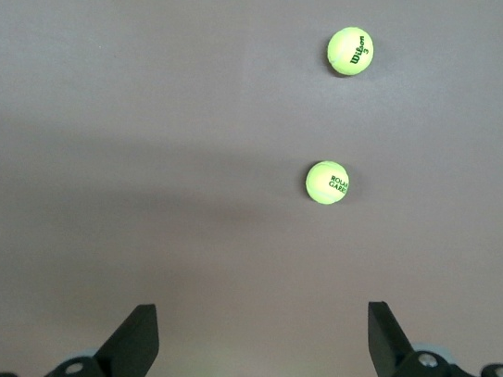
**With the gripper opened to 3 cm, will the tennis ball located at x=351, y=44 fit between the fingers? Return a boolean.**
False

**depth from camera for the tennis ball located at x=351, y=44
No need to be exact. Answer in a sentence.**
It's 51 cm away.

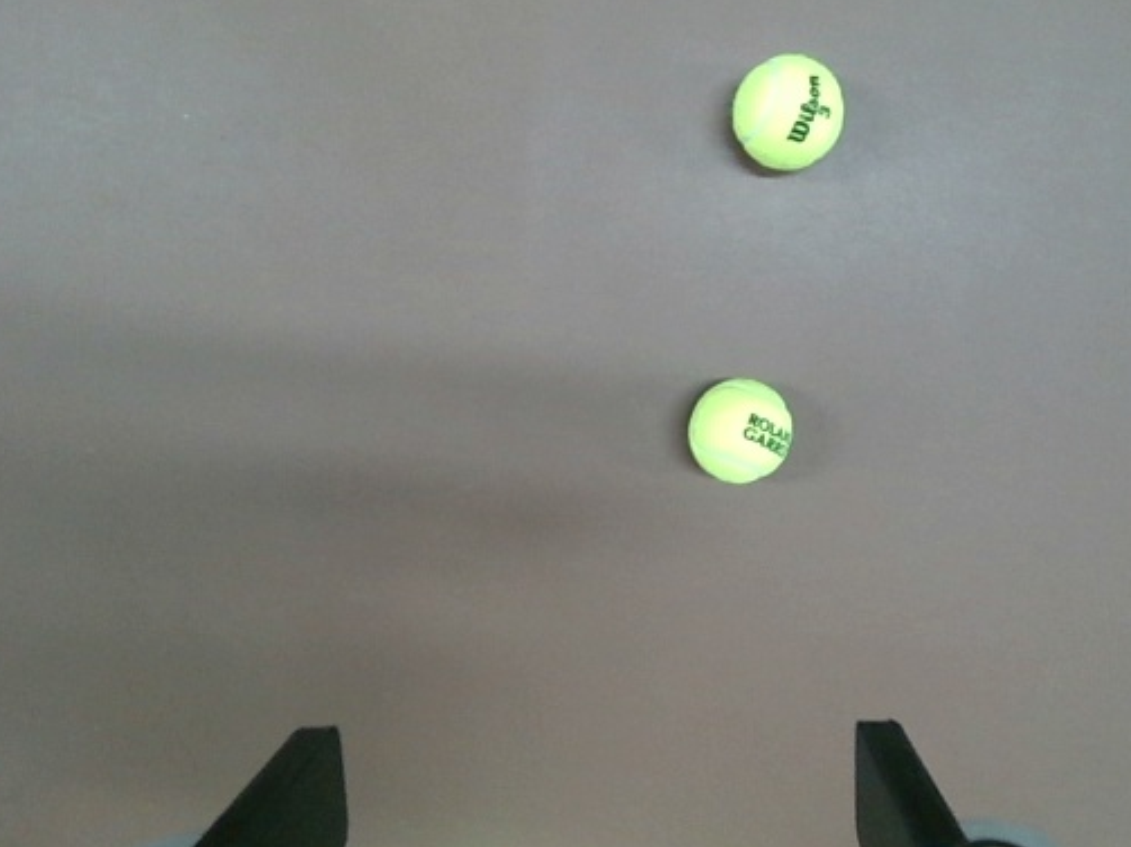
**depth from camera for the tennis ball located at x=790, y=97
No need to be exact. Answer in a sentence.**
It's 51 cm away.

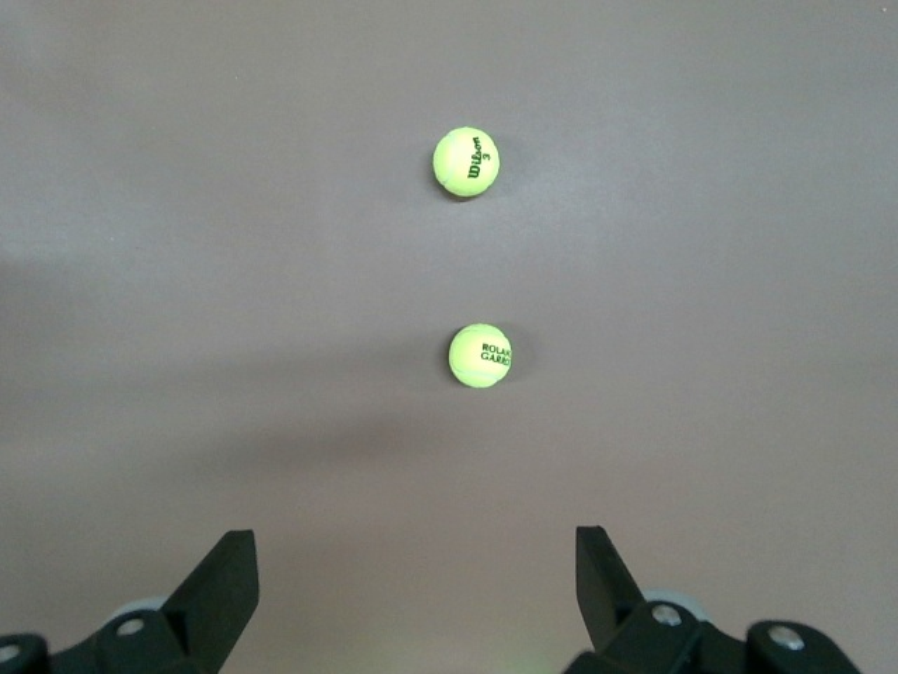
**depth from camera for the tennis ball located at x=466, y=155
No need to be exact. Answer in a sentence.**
It's 54 cm away.

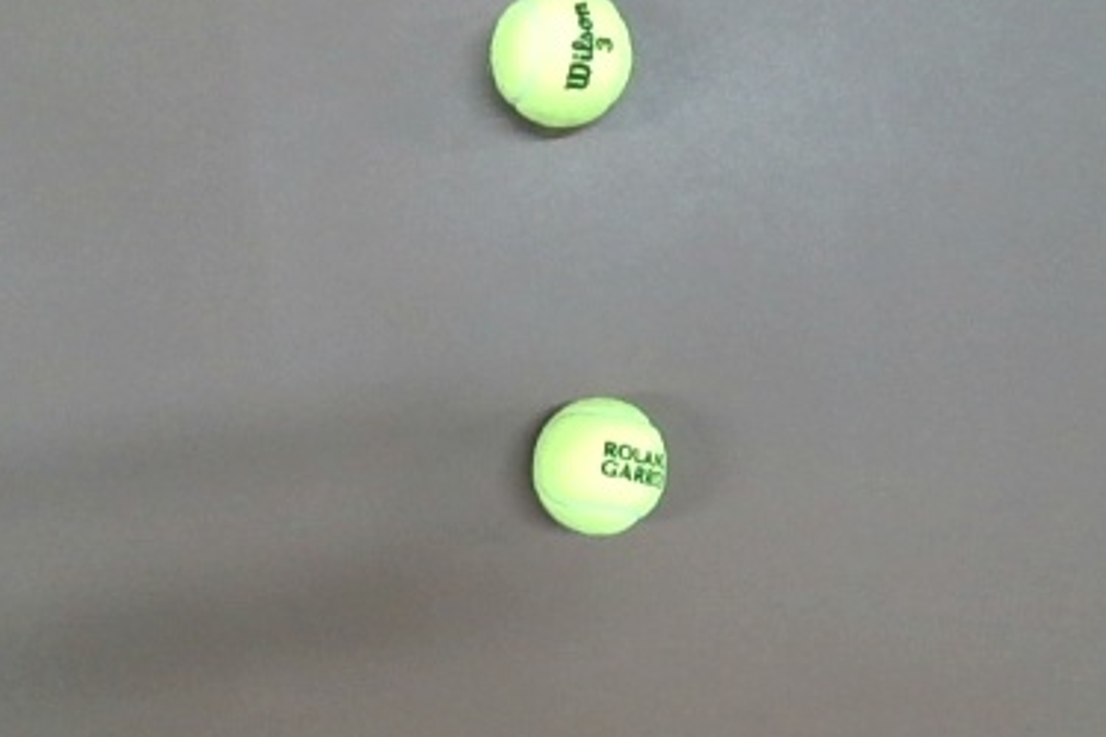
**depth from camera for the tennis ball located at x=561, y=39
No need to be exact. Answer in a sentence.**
It's 53 cm away.

